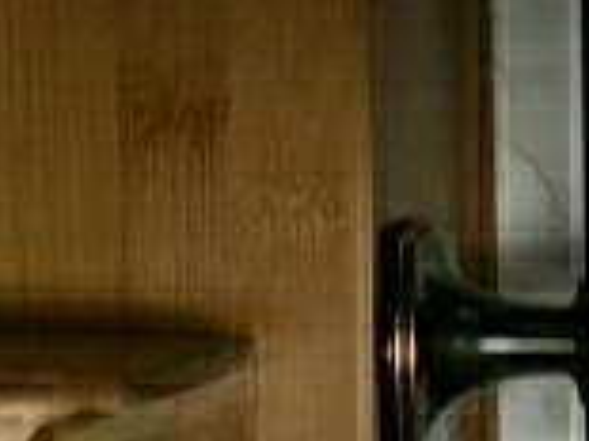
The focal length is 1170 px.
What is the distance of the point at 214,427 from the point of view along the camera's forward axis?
205 millimetres

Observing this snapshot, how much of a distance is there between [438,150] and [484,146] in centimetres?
4.6

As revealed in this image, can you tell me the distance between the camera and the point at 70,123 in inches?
9.19

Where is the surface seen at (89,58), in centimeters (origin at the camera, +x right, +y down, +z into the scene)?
(-3.8, -3.1, 23.2)

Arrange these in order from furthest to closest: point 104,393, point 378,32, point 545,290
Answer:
point 545,290 > point 378,32 > point 104,393

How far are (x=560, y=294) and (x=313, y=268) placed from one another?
133 millimetres

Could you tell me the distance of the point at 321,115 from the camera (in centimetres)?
21.5

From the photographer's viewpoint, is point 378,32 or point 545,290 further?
point 545,290

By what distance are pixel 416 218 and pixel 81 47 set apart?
0.077m

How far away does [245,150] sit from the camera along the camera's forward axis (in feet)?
0.723

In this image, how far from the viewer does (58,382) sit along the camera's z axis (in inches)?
7.21

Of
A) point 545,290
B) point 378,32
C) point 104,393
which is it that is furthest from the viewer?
point 545,290

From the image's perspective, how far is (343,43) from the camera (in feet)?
0.700

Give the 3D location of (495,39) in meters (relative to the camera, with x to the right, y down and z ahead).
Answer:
(0.057, -0.052, 0.332)

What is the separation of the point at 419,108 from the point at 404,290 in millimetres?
44

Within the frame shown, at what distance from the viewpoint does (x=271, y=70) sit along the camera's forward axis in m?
0.218

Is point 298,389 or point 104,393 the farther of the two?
point 298,389

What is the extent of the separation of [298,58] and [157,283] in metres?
0.050

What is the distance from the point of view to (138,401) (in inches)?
7.12

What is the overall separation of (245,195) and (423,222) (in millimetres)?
56

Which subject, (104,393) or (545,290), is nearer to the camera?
(104,393)

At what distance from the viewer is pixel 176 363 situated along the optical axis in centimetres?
19.9

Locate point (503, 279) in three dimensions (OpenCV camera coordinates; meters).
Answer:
(0.059, 0.017, 0.332)
